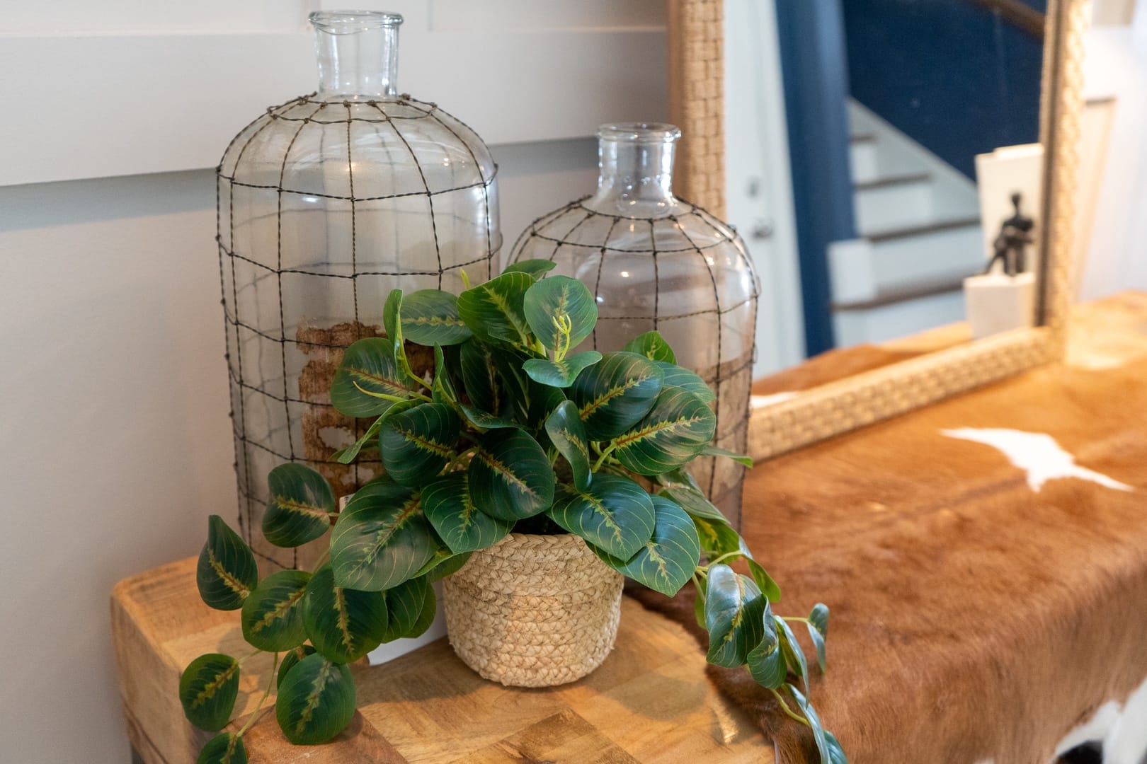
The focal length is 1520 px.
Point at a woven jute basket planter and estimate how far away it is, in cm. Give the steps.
Location: (532, 610)
Endpoints: (447, 619), (619, 603)
Size in the image = √((619 − 447)² + (619 − 603)²) = 173 px
True size ≈ 12.5 cm
Depth = focal length × true size / size in the image = 1520 × 12.5 / 173 = 109.8 cm
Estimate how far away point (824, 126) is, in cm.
142.7
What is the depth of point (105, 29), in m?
1.166
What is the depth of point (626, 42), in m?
1.391
